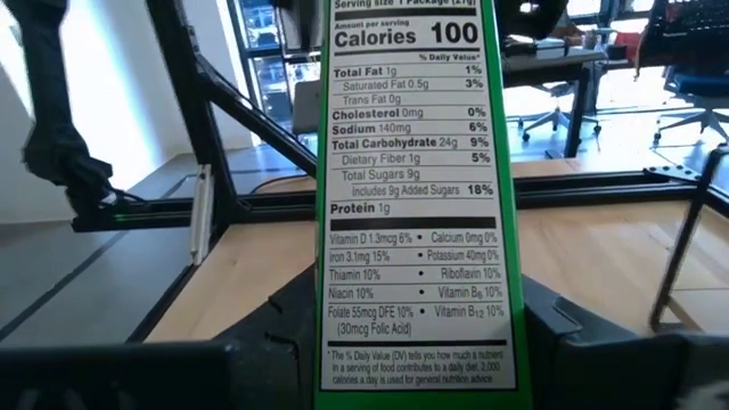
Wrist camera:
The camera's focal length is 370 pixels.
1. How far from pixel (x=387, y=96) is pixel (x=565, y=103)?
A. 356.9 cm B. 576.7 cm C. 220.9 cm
A
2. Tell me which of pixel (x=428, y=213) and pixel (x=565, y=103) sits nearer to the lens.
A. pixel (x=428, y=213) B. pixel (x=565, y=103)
A
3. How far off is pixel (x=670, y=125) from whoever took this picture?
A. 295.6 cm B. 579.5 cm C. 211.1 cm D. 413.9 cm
A
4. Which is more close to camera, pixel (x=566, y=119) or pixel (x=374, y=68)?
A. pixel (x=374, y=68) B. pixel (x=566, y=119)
A
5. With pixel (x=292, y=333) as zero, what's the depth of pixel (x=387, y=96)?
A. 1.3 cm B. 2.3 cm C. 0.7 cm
B
